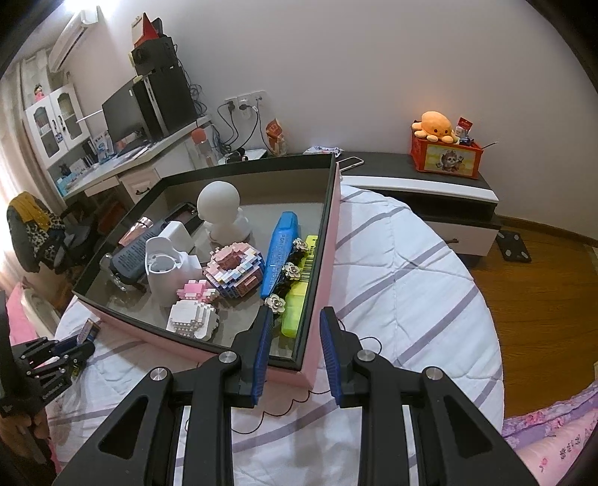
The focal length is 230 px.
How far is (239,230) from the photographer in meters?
0.238

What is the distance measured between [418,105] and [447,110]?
0.160 m

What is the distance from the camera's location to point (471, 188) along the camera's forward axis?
0.742 metres

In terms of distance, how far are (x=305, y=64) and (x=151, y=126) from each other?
81.6 centimetres

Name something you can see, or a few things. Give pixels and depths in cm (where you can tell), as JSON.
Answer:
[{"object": "white cup", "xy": [165, 269]}, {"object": "low dark cabinet", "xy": [430, 187], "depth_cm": 78.7}, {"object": "orange plush", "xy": [435, 125], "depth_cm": 70.8}, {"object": "blue box", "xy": [88, 331]}, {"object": "blue case", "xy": [280, 254], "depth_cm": 20.8}]

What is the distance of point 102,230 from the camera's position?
1.696 m

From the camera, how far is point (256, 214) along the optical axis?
0.287 meters

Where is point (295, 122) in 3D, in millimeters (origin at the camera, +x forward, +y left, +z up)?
(1069, -4, 707)

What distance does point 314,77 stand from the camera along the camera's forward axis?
34.00 inches

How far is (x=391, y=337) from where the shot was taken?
152mm

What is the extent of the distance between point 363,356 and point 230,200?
191 mm

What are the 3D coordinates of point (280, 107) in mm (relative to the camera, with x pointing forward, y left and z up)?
(1024, 72, 775)

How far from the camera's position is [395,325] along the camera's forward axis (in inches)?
6.20

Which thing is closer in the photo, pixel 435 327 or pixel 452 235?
pixel 435 327

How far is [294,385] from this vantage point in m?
0.140

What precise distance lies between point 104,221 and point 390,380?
2.570 meters
